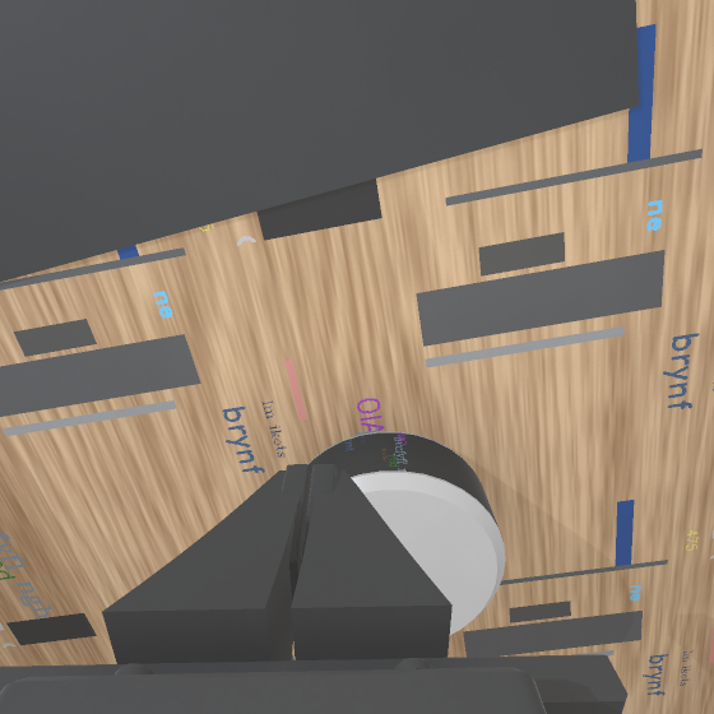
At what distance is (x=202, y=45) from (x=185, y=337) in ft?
0.309

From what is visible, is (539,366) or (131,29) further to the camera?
(539,366)

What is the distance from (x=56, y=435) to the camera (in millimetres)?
187

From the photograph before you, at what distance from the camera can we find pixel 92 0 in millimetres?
133

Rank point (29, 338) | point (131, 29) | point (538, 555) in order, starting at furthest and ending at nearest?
point (538, 555) > point (29, 338) > point (131, 29)

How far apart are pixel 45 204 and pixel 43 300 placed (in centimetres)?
3.4

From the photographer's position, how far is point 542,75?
0.138 metres

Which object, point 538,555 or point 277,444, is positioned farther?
point 538,555

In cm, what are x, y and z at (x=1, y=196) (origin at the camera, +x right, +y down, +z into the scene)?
(-11.9, -5.3, 15.3)

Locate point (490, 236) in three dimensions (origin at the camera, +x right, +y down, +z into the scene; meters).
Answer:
(0.046, -0.041, 0.157)

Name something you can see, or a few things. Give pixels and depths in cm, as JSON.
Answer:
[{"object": "can", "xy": [430, 511], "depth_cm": 15.6}]

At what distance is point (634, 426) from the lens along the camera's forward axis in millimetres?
183

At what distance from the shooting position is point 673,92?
5.53 inches

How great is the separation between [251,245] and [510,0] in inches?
4.19

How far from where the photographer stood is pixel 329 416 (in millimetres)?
183

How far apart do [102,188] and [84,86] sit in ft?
0.096

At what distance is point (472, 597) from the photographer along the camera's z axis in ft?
0.560

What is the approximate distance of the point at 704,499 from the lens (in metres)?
0.196
